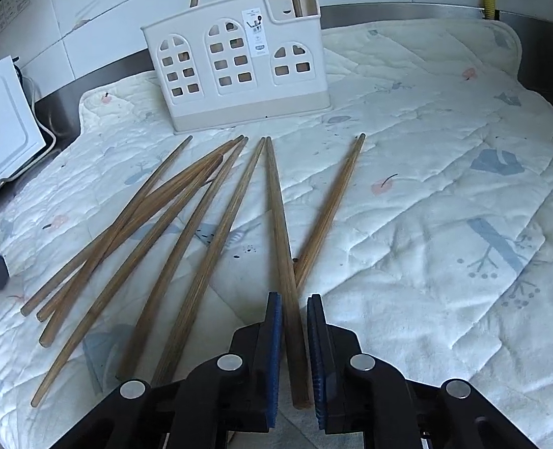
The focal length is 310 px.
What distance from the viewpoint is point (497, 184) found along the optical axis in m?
0.171

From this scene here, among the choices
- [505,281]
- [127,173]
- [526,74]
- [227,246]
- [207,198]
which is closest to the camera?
[505,281]

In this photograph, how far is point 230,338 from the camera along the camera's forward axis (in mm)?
133

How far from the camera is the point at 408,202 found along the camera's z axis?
178 millimetres

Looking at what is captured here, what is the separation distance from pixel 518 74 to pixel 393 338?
48.1 cm

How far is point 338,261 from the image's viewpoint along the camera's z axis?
15.5 cm

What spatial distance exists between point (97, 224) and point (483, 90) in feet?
1.506

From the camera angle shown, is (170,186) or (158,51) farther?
(158,51)

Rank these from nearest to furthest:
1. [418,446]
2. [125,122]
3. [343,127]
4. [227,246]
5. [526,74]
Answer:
[418,446] < [227,246] < [343,127] < [526,74] < [125,122]

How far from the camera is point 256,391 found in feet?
0.230

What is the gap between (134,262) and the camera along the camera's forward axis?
0.186 m

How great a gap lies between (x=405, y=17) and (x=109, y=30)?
51.7 centimetres

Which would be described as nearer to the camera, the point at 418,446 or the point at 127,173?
the point at 418,446

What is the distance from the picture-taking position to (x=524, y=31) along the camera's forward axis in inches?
11.40

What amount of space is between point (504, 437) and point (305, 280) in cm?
11.5

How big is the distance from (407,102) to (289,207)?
0.213 meters

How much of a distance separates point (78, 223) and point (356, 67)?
0.403m

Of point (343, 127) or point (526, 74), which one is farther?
point (526, 74)

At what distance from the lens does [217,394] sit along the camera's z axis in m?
0.066

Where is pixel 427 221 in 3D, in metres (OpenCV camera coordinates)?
(0.084, -0.002, 0.161)

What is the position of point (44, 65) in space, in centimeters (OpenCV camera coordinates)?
(-54.3, -36.6, 50.7)

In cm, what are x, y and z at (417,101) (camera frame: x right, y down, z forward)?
(15.7, -13.9, 30.8)

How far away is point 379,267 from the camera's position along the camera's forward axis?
0.480 feet
